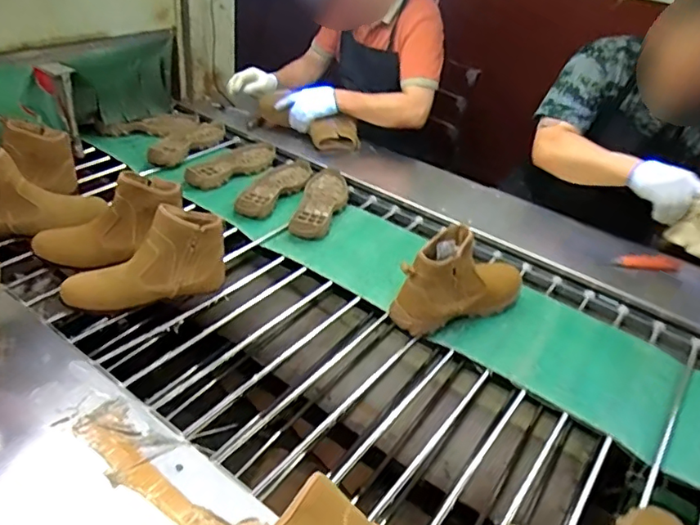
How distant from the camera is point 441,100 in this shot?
6.169 feet

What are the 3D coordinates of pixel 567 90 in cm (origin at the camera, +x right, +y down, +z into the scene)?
(52.8, -41.9, 134.1)

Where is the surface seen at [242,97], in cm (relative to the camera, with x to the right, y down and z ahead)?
(-32.9, -50.2, 163.9)

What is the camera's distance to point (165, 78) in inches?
63.04

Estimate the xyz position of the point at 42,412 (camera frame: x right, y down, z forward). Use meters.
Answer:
(-0.435, 0.212, 0.748)

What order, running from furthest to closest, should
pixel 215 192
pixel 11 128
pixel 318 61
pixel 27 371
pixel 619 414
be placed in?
1. pixel 318 61
2. pixel 215 192
3. pixel 11 128
4. pixel 619 414
5. pixel 27 371

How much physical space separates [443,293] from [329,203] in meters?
0.467

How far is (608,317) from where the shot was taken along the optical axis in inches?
45.21

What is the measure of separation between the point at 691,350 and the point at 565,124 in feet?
1.950

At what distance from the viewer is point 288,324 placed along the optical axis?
1411mm

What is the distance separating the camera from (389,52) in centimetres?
174.0

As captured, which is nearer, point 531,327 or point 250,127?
point 531,327

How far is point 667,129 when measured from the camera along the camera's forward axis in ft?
4.380

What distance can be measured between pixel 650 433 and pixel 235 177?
3.405 feet

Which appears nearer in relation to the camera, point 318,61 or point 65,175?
point 65,175

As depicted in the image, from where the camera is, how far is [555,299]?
116.6 centimetres

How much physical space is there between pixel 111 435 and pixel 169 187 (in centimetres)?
49.0

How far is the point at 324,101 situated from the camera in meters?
1.542

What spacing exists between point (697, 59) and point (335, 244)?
0.887 meters

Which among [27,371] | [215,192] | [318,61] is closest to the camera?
[27,371]

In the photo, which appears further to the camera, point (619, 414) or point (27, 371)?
point (619, 414)

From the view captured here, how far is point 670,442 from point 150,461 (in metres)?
0.790

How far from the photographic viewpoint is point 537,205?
1496mm
